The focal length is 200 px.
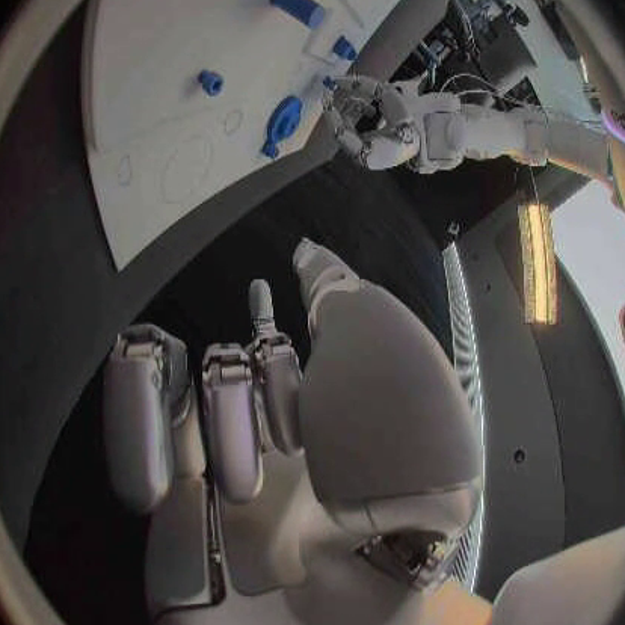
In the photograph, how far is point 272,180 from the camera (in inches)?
16.31

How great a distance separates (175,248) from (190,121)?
0.174 meters

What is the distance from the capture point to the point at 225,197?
296 mm

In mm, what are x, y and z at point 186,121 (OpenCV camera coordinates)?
(-104, -127, 122)

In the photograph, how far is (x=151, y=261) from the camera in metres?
0.220

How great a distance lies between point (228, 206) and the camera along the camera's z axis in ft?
1.068

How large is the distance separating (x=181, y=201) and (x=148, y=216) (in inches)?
1.80

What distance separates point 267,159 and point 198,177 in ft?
0.512

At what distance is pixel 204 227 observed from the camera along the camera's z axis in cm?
29.8

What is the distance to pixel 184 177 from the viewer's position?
0.552ft

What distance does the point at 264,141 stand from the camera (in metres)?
0.255

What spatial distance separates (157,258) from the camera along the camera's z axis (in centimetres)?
23.0

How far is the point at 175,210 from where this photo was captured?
0.188 meters

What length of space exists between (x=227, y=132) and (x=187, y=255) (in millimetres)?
181

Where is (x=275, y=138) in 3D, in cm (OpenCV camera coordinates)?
(-5.3, -19.8, 24.7)

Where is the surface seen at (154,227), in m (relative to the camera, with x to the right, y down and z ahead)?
(-0.166, -0.073, 0.170)
